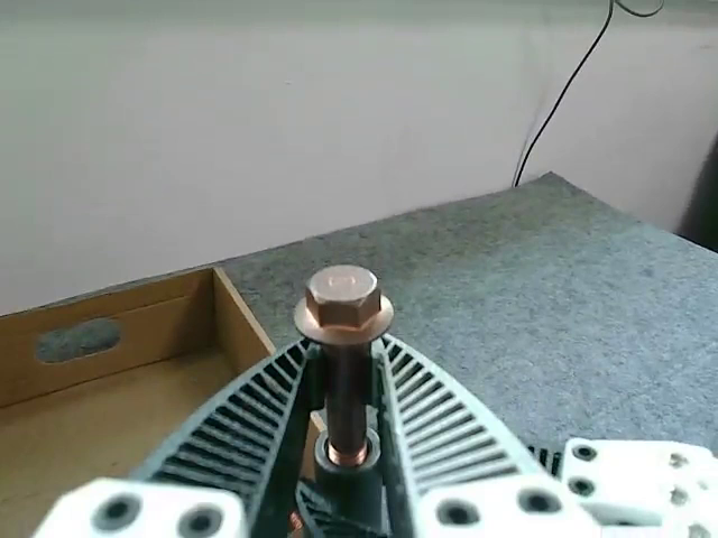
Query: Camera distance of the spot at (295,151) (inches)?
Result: 18.4 inches.
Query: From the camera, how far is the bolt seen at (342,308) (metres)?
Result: 0.106 metres.
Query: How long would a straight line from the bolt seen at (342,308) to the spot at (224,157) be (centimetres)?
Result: 36.2 centimetres.
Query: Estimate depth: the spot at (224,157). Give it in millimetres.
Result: 437 millimetres.
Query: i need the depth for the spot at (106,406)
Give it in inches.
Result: 12.2 inches.
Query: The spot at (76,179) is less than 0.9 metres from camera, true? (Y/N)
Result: Y.
